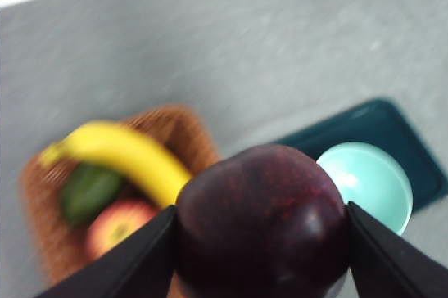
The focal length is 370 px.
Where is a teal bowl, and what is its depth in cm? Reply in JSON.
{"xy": [368, 184], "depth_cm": 47.6}
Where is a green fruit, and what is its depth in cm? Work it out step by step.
Position in the image: (89, 191)
Edges: (70, 174), (103, 207)
Apparent span = √((103 - 70)² + (207 - 174)²) = 47 px
Real span ≈ 5.1 cm
Distance from the camera = focal length × real span / apparent span = 370 × 5.1 / 47 = 40.1 cm
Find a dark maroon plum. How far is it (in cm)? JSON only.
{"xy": [263, 230], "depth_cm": 9.4}
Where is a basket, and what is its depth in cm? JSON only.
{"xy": [44, 232], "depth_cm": 37.3}
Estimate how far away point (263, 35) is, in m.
0.579
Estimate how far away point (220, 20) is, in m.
0.583
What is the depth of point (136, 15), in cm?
57.0
